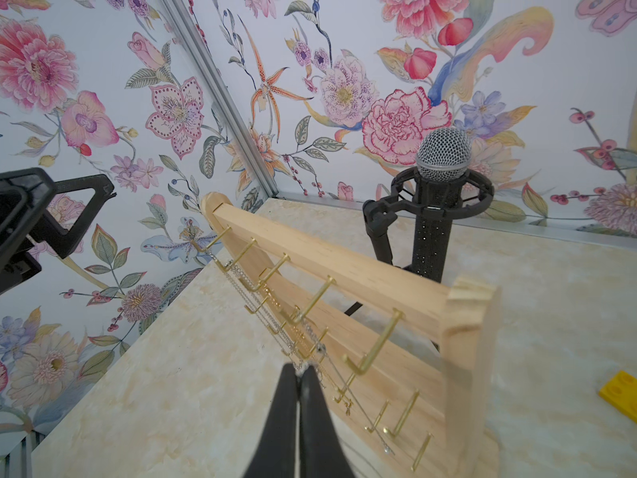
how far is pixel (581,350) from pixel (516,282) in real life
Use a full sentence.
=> Pixel (581,350) lies at a distance from pixel (516,282) of about 9.3cm.
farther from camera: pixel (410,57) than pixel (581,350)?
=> Yes.
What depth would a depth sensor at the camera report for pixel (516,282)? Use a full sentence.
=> Along the camera's viewing axis, pixel (516,282) is 38.9cm out.
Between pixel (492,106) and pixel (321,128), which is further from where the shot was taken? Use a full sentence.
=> Comparing pixel (492,106) and pixel (321,128), the more distant object is pixel (321,128).
